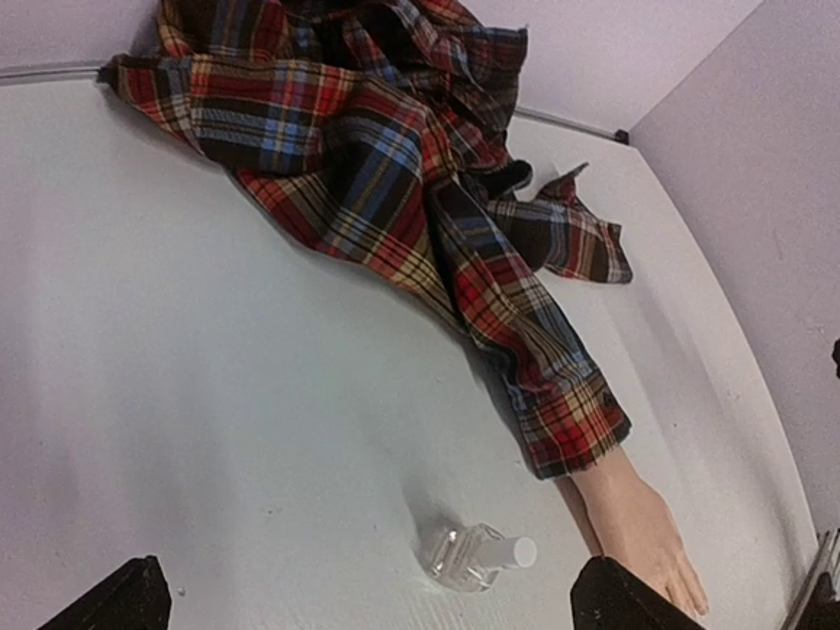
Project the fingertip-to-plaid shirt near (357, 115) vector onto the approach axis: how long is it in mm? Don't use digits.
=> Two hundred sixty-nine millimetres.
Determine the lateral and vertical displacement of the end effector required to align it with the plaid shirt near (357, 115) in the gripper's own frame. (in mm) Don't use digits.
=> Left: thirteen millimetres / up: ninety millimetres.
How far left/right must the TCP travel to sit in line with the white cap near (515, 552) in mm? Don't use digits.
=> Right: sixty-five millimetres.
